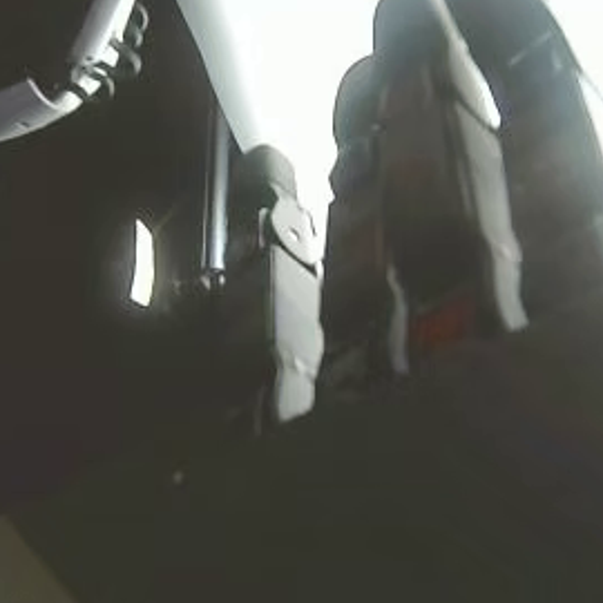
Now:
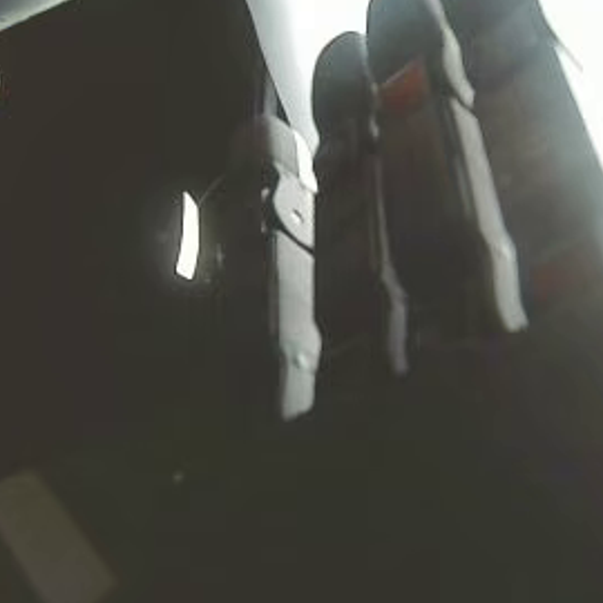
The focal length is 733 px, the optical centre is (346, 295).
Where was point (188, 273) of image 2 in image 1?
[144, 300]
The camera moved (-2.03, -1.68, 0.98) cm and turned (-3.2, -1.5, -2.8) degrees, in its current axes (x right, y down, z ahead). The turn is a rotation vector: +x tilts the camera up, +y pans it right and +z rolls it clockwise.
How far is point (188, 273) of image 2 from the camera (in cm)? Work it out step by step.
Same point in image 1: (144, 300)
Lens distortion: small
With the camera's turn undone = (144, 300) rotated by (3.2, 1.5, 2.8) degrees = (165, 250)
Shift in x = 165 − 188 = -23 px
Pixels from centre = 165 − 346 = -181 px
Depth = (focal length × move right − pixels from centre × move ahead) ÷ shift = (733 × (-2.03) − (-181) × 0.98) ÷ (-23) = (-1487.99 − (-177.38)) ÷ (-23) = -1310.61 ÷ (-23) = 57.0 cm
